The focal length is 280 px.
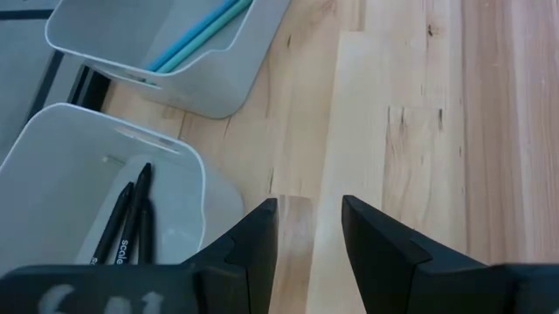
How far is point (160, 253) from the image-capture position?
21.3 cm

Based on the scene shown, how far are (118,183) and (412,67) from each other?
25.7cm

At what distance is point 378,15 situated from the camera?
237mm

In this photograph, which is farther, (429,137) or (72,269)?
(429,137)

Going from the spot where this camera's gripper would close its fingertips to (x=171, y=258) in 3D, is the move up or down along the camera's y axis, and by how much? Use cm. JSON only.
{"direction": "down", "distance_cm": 5.4}

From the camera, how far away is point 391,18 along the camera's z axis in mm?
234

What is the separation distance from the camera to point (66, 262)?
0.22 meters

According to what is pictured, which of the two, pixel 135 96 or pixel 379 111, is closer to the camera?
pixel 379 111

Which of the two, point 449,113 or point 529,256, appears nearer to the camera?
point 529,256

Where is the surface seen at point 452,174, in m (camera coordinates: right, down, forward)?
(0.115, 0.010, 0.191)

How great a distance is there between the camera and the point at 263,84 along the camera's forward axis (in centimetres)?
24.0

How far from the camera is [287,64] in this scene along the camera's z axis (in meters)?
0.24

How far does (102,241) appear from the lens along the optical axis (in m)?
0.22

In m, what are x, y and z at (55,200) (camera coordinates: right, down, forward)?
(-0.175, 0.031, 0.217)

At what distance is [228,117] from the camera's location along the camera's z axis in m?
0.24

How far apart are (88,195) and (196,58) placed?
0.494ft

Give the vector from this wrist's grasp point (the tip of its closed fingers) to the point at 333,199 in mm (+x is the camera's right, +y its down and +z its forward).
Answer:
(26, 9, 92)

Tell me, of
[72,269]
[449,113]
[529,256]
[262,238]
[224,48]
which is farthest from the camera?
[224,48]

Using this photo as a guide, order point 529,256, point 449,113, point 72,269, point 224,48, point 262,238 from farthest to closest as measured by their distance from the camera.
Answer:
point 224,48 > point 449,113 > point 529,256 > point 262,238 > point 72,269

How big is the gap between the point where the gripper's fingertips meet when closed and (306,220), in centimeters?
9.4

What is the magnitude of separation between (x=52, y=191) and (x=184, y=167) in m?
0.10

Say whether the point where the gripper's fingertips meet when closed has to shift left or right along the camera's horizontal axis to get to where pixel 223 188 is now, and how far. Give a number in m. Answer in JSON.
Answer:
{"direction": "left", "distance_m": 0.046}

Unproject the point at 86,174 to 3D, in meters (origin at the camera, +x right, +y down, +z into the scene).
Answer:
(-0.154, 0.011, 0.220)

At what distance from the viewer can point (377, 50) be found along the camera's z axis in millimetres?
228

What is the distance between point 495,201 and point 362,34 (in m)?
0.16

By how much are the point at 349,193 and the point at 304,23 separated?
15.5 cm

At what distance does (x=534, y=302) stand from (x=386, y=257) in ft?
0.11
